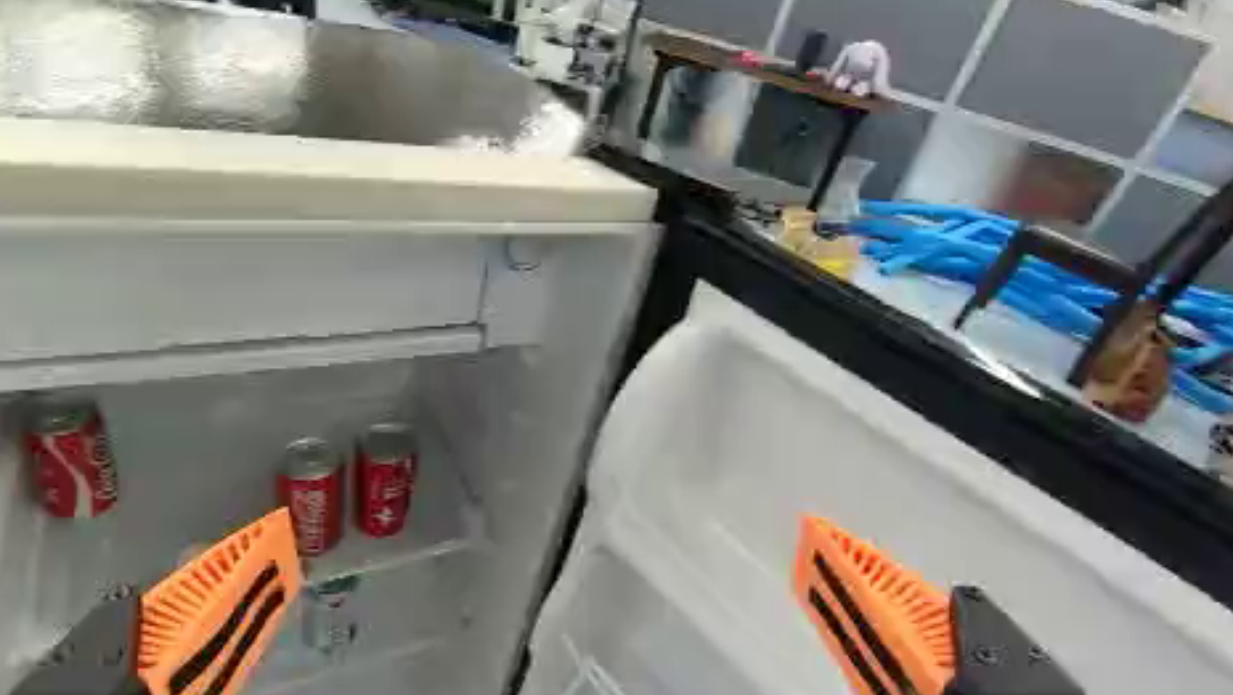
Estimate the distance that separates the fridge door and the lone red soda can at [72, 462]. Answer in a sentence. -> The direct distance between the fridge door and the lone red soda can at [72, 462] works out to 578 millimeters.
If you measured from the camera, would the lone red soda can at [72, 462] or the silver can at [327, 614] be closer? Answer in a sentence. -> Comparing the lone red soda can at [72, 462] with the silver can at [327, 614], the nearer to the camera is the lone red soda can.
Tell me the actual length of the lone red soda can at [72, 462]. Answer in a sentence. -> The real-world length of the lone red soda can at [72, 462] comes to approximately 101 millimeters.
